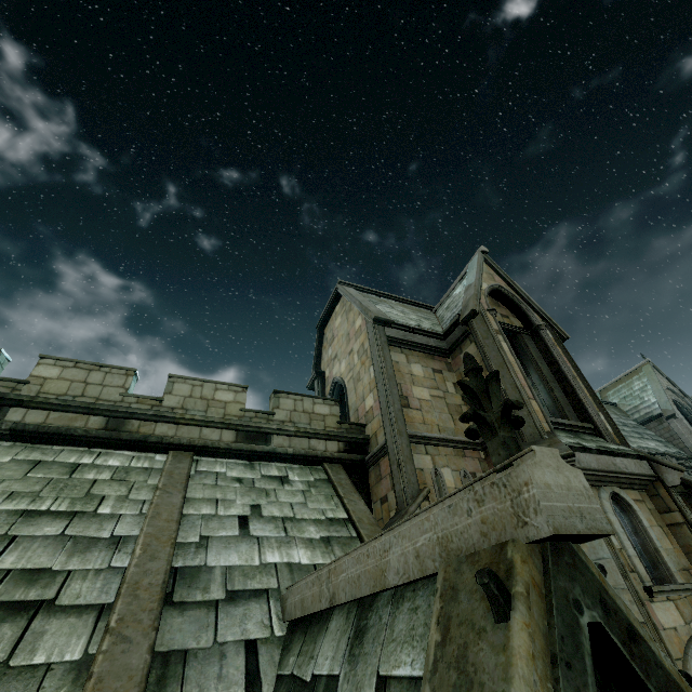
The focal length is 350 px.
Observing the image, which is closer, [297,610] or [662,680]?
[662,680]

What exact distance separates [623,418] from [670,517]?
77.0 feet

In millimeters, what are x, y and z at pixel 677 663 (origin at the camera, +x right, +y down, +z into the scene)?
(6020, 5765, 6285)

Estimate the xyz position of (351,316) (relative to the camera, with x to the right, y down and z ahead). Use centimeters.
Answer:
(25, -126, 1472)

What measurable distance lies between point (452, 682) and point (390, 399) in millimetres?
8238

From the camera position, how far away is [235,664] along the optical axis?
4.27 metres

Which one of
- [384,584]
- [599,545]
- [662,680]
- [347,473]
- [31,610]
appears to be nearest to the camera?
[662,680]

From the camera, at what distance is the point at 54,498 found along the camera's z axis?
20.6ft

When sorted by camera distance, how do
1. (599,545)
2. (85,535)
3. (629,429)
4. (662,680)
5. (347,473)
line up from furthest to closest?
1. (629,429)
2. (347,473)
3. (599,545)
4. (85,535)
5. (662,680)

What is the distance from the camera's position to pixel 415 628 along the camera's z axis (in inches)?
90.6

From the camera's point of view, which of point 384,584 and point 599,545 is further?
point 599,545

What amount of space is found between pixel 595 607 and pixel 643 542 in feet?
30.3

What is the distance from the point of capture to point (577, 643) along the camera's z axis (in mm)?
1501

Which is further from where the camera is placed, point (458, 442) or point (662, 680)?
point (458, 442)

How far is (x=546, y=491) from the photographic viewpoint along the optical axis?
5.90 feet

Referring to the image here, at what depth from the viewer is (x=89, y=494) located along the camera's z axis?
260 inches

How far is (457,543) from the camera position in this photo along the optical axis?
7.20 ft

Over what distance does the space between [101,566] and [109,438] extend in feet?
12.6

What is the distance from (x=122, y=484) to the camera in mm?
7121

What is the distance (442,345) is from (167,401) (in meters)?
9.07

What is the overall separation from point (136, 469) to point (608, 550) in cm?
989

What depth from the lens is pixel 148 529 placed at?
19.5 ft

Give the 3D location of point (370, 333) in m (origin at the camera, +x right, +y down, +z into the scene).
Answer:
(0.84, -0.43, 11.88)
